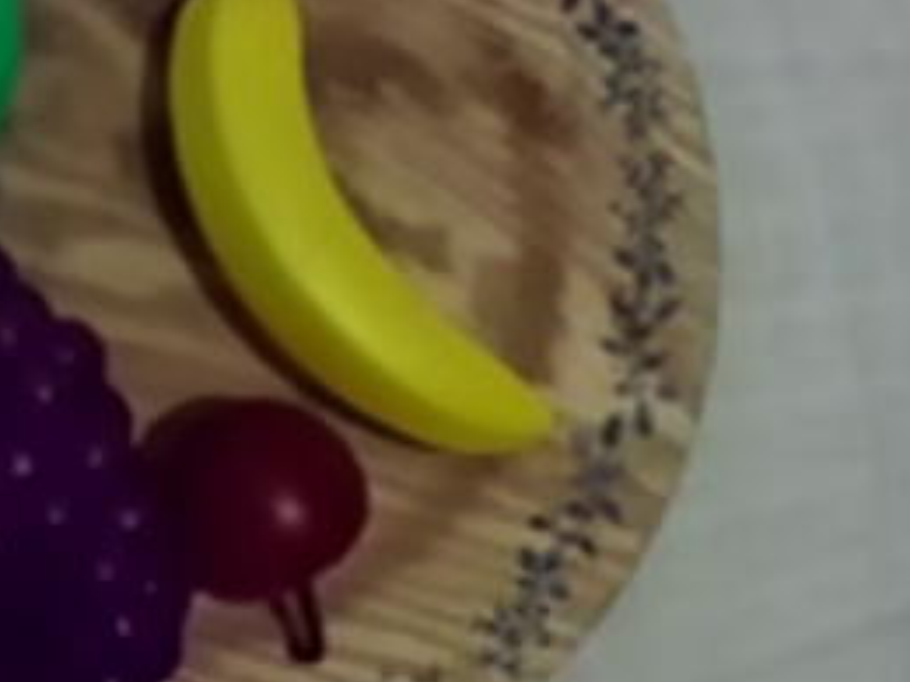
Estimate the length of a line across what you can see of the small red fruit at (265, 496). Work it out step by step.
Physical size ≈ 5.0 cm
Endpoints: (199, 591), (320, 420)
Apparent size = sqrt((320 - 199)^2 + (591 - 420)^2) = 209 px
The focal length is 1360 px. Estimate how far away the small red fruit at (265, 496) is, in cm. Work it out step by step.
Depth = focal length * physical size / apparent size = 1360 * 5.0 / 209 = 32.5 cm
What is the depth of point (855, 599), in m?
0.41
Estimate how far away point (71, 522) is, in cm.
29.8
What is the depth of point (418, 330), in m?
0.33
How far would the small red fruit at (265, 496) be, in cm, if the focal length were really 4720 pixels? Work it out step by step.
Depth = focal length * physical size / apparent size = 4720 * 5.0 / 209 = 112.9 cm
